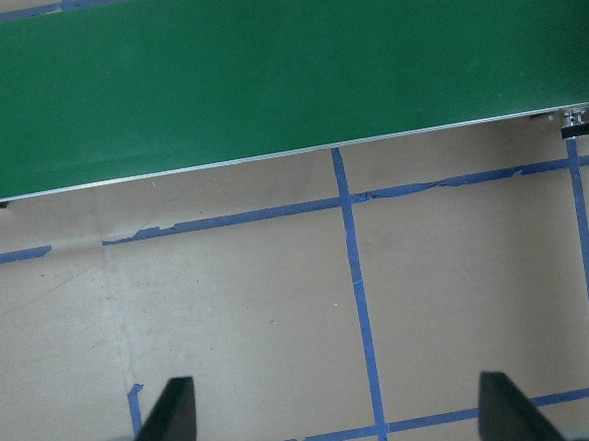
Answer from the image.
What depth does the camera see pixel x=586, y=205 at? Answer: Approx. 0.478 meters
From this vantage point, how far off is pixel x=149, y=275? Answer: Approx. 0.478 meters
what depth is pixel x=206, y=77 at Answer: Approx. 0.403 meters
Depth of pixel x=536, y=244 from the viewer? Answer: Approx. 0.479 meters
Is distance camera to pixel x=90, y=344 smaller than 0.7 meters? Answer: Yes
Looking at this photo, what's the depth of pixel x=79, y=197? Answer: Approx. 0.474 meters
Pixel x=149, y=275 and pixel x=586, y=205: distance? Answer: Approx. 0.459 meters
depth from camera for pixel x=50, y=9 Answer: Approx. 0.468 meters
